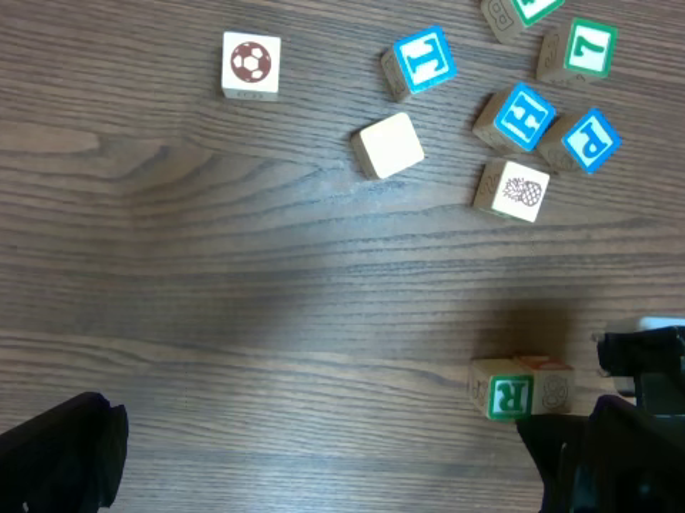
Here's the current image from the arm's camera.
Work out how far the spot at <57, 302> is from the camera's viewpoint. [millimetres] Number only. 278
Work out how far the plain block at pixel <390, 147> is from the camera's viewpoint. [millimetres] Number only. 265
Work out how far the soccer-ball block at pixel <253, 64> is from the camera's viewpoint. [millimetres] Number only. 249
Work out how far the spot at <647, 76> is from the camera's viewpoint. [millimetres] Number only. 315
Work out how far the spot at <655, 211> is from the camera's viewpoint. [millimetres] Number only. 329
